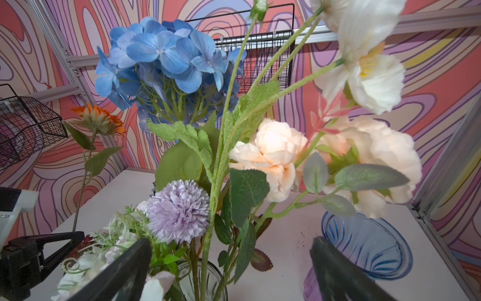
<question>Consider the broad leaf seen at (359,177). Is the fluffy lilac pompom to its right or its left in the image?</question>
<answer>Left.</answer>
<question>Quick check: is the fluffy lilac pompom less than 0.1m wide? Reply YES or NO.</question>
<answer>YES.</answer>
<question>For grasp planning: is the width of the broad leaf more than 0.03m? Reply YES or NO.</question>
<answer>NO.</answer>
